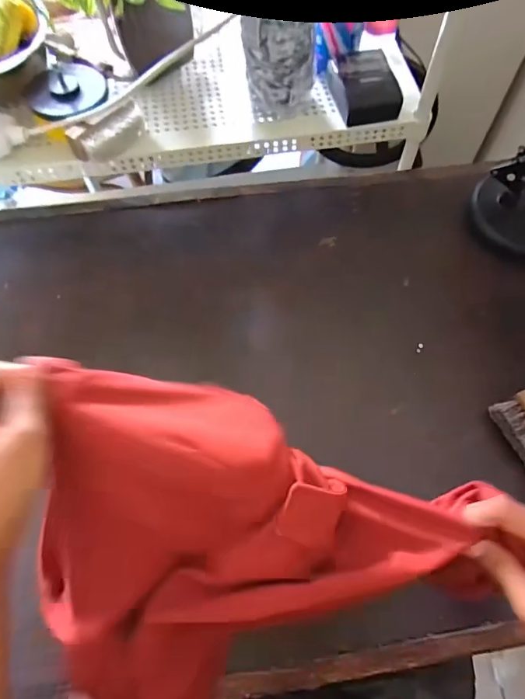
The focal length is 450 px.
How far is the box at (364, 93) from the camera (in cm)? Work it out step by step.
Opposite edges: (352, 52), (376, 123)
Real span: about 9.9 cm
Span in the image = sqrt((376 - 352)^2 + (123 - 52)^2) = 75 px
Depth = focal length * real span / span in the image = 450 * 9.9 / 75 = 59.4 cm
